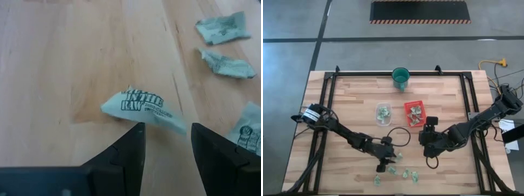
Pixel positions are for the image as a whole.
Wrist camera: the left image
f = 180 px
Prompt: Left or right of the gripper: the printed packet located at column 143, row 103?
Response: left

